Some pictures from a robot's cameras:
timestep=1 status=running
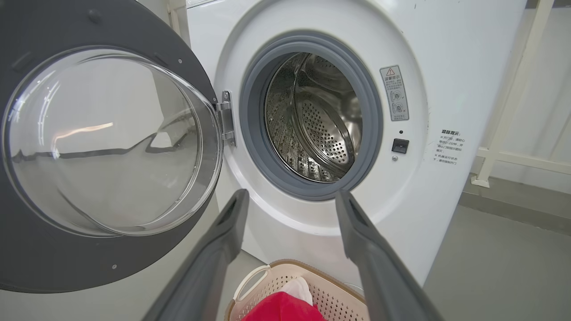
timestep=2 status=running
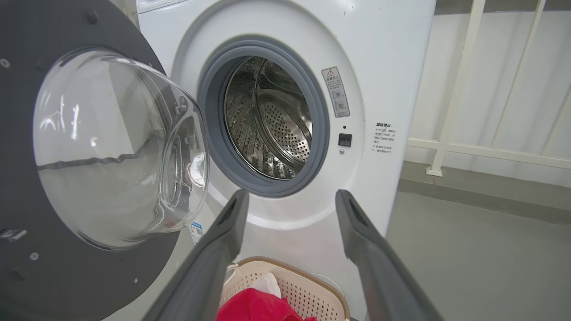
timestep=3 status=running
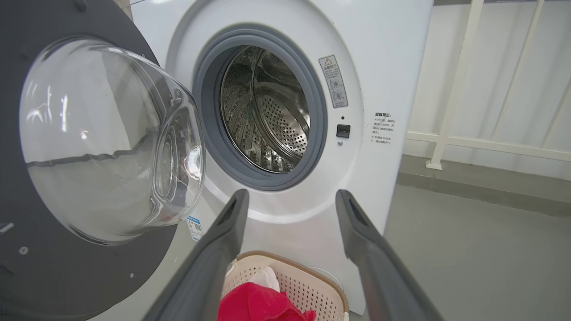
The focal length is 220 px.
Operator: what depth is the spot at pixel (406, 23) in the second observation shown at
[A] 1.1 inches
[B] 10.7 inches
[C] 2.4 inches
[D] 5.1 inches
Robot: B
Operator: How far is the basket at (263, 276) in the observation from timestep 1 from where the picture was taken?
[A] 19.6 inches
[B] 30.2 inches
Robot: A
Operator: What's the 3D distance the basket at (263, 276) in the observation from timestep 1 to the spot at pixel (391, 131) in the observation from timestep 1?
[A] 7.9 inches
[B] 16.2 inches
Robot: B
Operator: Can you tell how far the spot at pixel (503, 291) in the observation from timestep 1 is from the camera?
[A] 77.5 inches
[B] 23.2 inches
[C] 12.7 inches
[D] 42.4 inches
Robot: B
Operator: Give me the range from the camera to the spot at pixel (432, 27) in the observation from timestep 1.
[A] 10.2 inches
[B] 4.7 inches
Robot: A
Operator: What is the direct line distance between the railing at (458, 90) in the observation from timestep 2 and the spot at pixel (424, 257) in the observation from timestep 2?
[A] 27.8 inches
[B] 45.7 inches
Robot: A
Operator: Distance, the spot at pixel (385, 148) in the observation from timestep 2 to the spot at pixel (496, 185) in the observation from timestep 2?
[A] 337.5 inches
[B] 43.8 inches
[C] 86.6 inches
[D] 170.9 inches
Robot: B
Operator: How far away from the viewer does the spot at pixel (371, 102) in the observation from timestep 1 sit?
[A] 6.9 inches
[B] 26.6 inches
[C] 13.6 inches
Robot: C
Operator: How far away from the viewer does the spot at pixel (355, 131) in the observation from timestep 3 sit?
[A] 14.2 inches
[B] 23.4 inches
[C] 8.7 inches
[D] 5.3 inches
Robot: A
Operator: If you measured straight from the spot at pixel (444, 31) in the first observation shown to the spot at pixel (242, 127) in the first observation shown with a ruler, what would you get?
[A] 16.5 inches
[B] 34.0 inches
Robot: A
